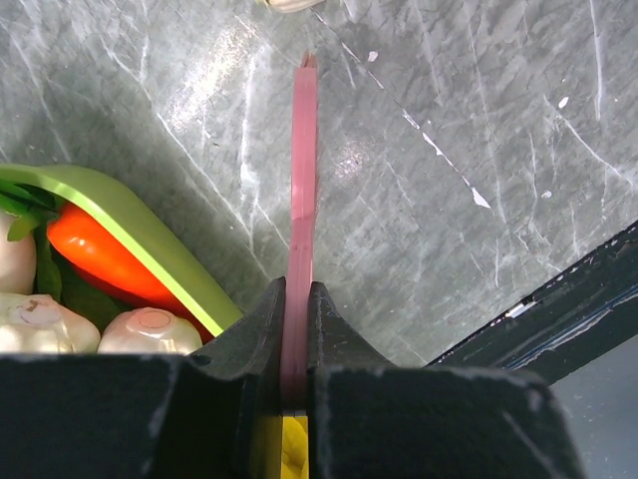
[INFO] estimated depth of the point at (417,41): 10 in
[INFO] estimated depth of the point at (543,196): 12 in
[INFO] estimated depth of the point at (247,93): 11 in
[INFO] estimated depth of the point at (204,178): 12 in
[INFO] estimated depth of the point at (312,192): 6 in
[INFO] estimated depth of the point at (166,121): 11 in
